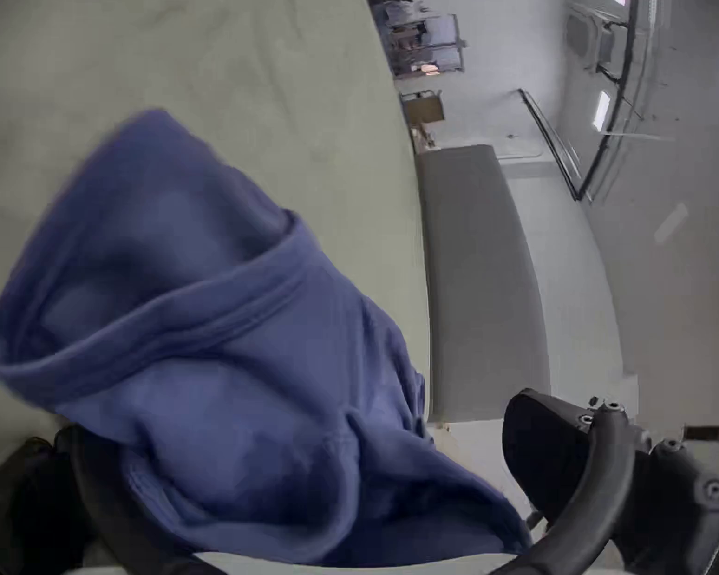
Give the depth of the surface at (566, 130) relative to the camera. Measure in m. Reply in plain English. Its depth is about 5.43 metres.
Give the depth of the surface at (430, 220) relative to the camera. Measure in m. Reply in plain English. Its depth is about 1.26 metres.
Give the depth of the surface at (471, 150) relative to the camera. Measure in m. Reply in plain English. Its depth is about 1.35 metres.
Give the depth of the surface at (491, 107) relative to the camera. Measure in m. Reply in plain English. Its depth is about 5.92 metres.
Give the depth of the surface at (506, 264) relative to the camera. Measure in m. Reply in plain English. Its depth is about 1.05 metres.
